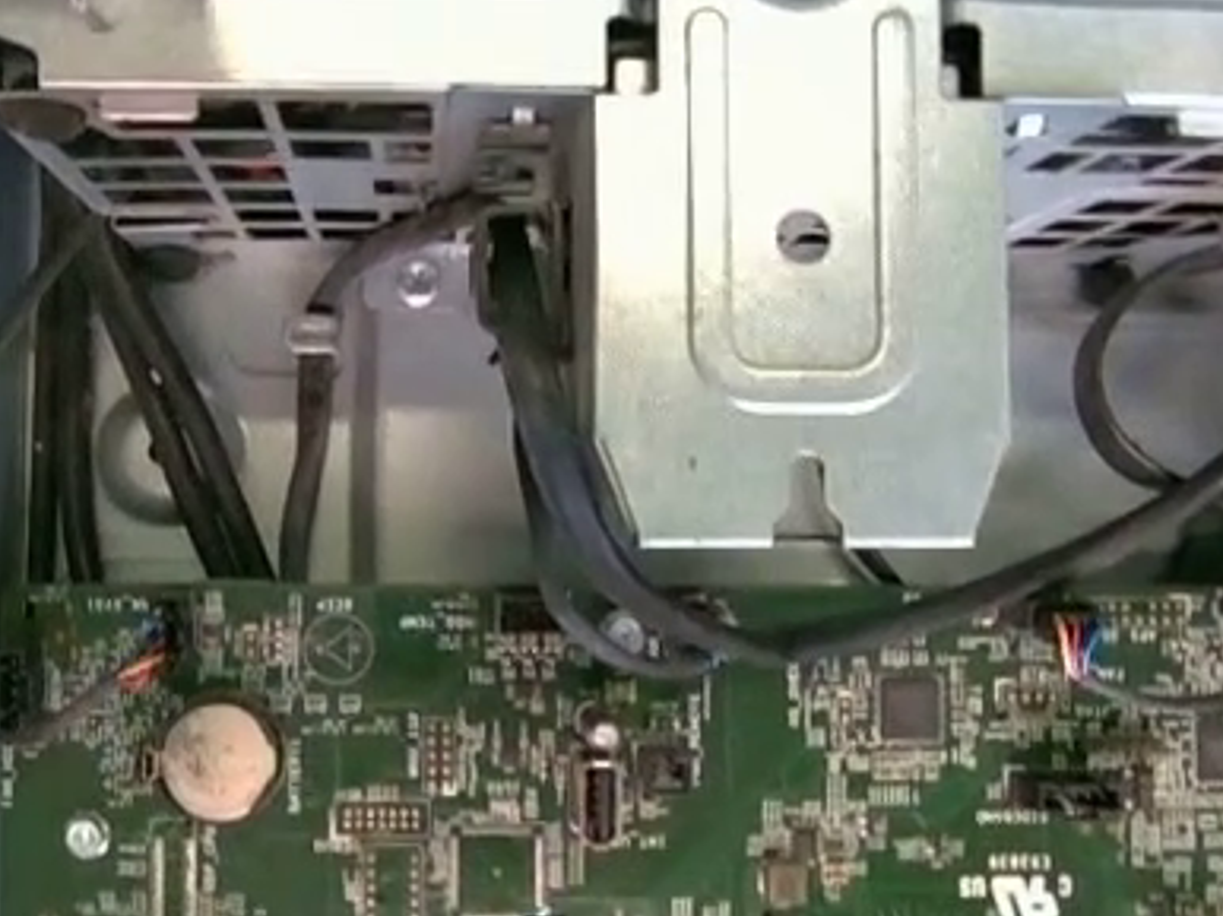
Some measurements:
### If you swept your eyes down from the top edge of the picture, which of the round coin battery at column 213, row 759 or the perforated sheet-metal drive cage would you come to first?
the perforated sheet-metal drive cage

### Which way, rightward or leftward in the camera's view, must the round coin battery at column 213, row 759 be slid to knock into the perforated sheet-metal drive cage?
rightward

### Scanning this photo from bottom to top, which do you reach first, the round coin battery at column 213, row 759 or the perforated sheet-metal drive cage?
the round coin battery

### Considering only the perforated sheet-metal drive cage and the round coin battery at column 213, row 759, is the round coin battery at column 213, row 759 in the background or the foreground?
the background

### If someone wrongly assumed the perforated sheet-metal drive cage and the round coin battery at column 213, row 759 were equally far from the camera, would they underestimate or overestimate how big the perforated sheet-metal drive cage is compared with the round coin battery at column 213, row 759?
overestimate

